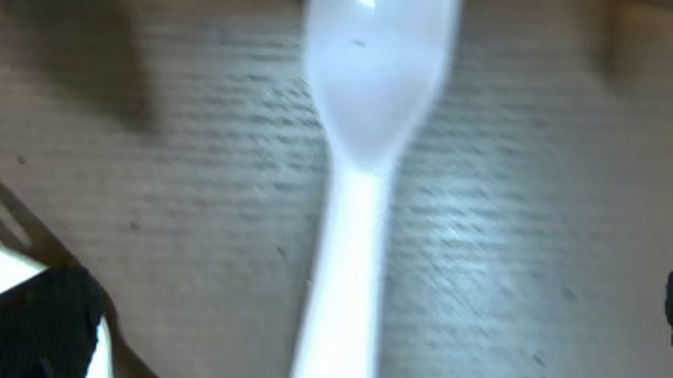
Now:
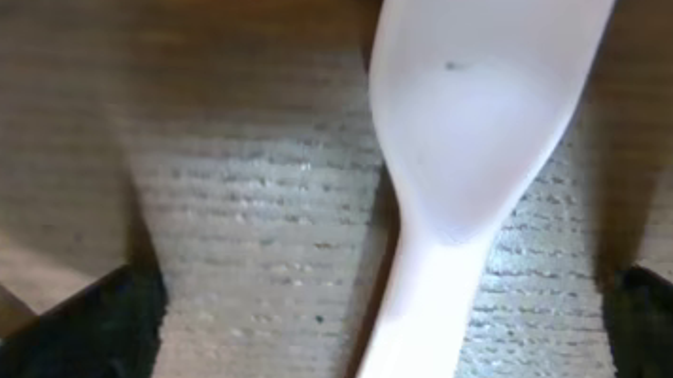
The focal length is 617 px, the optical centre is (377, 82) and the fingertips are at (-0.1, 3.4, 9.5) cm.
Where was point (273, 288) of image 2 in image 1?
[245, 224]
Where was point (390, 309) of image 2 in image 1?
[328, 232]
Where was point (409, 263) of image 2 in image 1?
[336, 190]
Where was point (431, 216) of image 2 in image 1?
[351, 151]
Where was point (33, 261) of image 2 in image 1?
[68, 204]
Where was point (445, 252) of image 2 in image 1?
[360, 178]
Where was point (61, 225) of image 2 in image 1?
[91, 173]
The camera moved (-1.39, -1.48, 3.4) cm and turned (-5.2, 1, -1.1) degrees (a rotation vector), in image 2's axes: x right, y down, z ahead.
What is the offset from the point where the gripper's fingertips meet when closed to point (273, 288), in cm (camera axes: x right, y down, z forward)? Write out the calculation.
In image 1: (245, 224)
Lens distortion: small
Without the rotation = (245, 224) rotated by (5.2, -1, 1.1) degrees = (234, 164)
Parallax in y = 164 − 288 = -124 px
Pixels from centre = 164 − 82 = 82 px
Depth = (focal length × move down − pixels from centre × move ahead) / parallax = (617 × (-1.48) − 82 × 3.4) / (-124) = (-913.16 − 278.8) / (-124) = -1191.96 / (-124) = 9.6 cm
Right of the camera = (x − centre x) × depth / focal length = (273 − 377) × 9.6 / 617 = -1.6 cm
Down from the camera = (y − centre y) × depth / focal length = (288 − 82) × 9.6 / 617 = 3.2 cm
Offset = (right, down, depth) − fingertips = (-1.6, 3.2, 9.6) − (-0.1, 3.4, 9.5) = (-1.5, -0.2, 0.1) cm
Is that point where the fingertips would close? yes
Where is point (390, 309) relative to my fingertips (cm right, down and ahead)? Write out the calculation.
In image 1: (328, 232)
Lens distortion: small
Without the rotation = (328, 232) rotated by (5.2, -1, 1.1) degrees = (316, 173)
Parallax in y = 173 − 309 = -136 px
Pixels from centre = 173 − 82 = 91 px
Depth = (focal length × move down − pixels from centre × move ahead) / parallax = (617 × (-1.48) − 91 × 3.4) / (-136) = (-913.16 − 309.4) / (-136) = -1222.56 / (-136) = 9.0 cm
Right of the camera = (x − centre x) × depth / focal length = (390 − 377) × 9.0 / 617 = 0.2 cm
Down from the camera = (y − centre y) × depth / focal length = (309 − 82) × 9.0 / 617 = 3.3 cm
Offset = (right, down, depth) − fingertips = (0.2, 3.3, 9.0) − (-0.1, 3.4, 9.5) = (0.3, -0.1, -0.5) cm
Is that point where the fingertips would close? yes
